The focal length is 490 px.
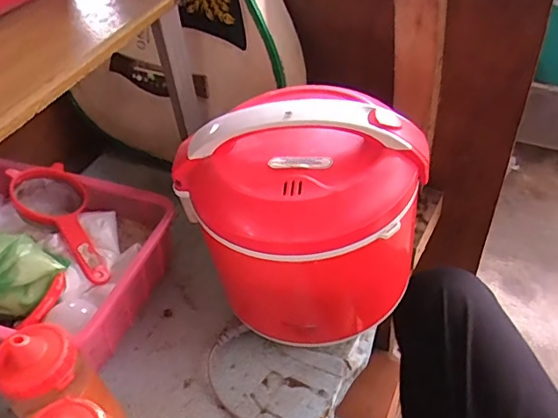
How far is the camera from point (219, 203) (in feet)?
1.470

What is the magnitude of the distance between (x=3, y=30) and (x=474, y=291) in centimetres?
58.6

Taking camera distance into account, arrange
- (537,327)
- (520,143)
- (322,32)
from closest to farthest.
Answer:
(322,32), (537,327), (520,143)

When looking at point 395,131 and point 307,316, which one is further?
point 307,316

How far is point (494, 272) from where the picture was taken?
160.1 centimetres

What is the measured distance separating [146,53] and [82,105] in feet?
0.522

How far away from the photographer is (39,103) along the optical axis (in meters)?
0.424

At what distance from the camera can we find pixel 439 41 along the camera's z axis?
1.820ft

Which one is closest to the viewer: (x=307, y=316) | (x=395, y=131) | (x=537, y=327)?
(x=395, y=131)

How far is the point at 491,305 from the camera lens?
583 mm

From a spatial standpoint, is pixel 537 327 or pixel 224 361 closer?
pixel 224 361

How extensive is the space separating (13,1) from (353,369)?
0.533 m

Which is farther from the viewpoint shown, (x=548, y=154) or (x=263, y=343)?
(x=548, y=154)

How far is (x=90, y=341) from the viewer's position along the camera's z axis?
0.515 metres

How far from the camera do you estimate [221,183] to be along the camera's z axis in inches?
17.50

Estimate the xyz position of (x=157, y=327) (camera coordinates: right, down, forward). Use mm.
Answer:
(-146, 143, 606)

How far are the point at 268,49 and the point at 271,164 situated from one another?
0.221 metres

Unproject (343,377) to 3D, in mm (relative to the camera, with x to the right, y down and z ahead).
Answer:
(69, 181, 528)

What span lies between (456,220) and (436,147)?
6.57 inches

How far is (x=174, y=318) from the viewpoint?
61.3 centimetres

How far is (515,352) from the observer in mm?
550

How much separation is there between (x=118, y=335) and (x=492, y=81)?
1.734 ft

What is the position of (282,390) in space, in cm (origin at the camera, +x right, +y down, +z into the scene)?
(0.4, 19.3, 52.7)
